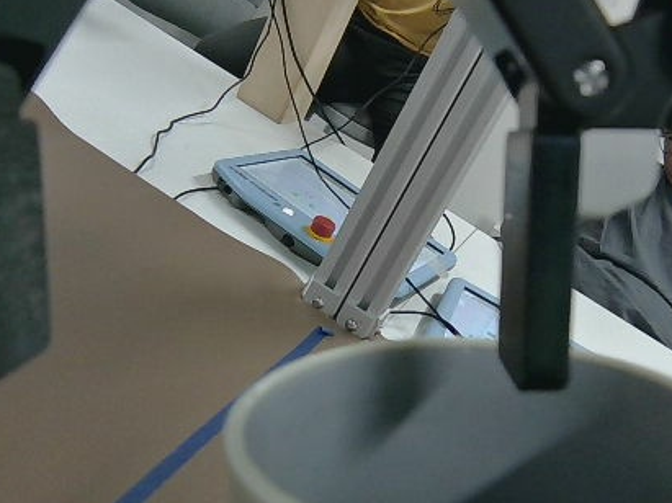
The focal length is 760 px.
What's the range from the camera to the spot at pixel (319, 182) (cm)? Maybe 107.1 cm.
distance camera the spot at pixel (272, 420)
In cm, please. Depth: 13.7 cm.
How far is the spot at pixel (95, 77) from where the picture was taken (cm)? The depth is 111.8 cm.
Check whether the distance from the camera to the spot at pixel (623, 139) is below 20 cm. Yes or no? Yes
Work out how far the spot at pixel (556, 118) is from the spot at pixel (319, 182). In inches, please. Around 38.0 in.
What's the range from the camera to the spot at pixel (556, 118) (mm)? 110 mm from the camera.
